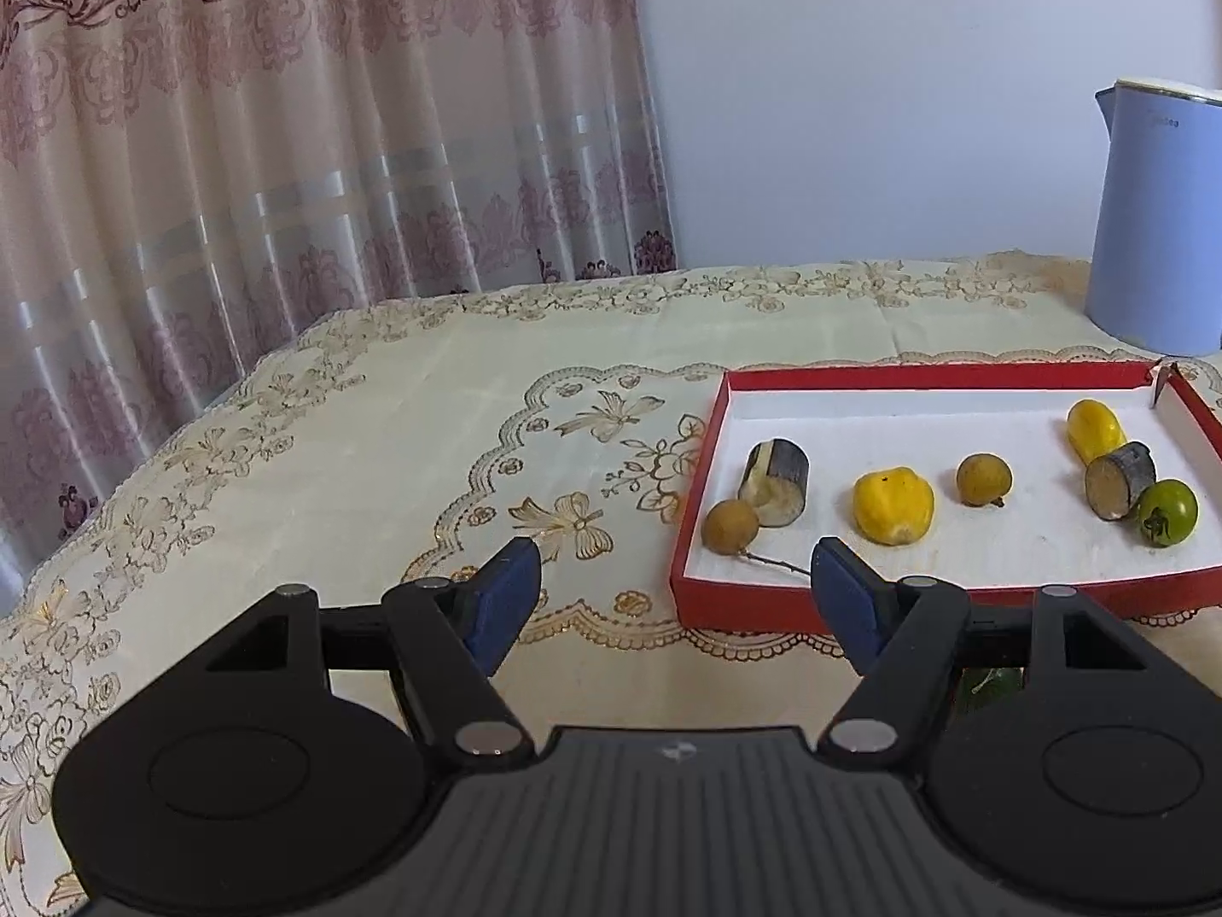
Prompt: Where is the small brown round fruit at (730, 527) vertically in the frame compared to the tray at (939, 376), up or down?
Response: Down

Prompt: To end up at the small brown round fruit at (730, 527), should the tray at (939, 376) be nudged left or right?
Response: Left

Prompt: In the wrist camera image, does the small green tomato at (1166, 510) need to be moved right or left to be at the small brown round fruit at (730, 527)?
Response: Left

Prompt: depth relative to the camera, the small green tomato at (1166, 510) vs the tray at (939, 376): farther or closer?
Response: Closer

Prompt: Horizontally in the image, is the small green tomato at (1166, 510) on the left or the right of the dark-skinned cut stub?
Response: Right

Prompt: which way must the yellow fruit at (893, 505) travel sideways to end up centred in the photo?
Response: Left

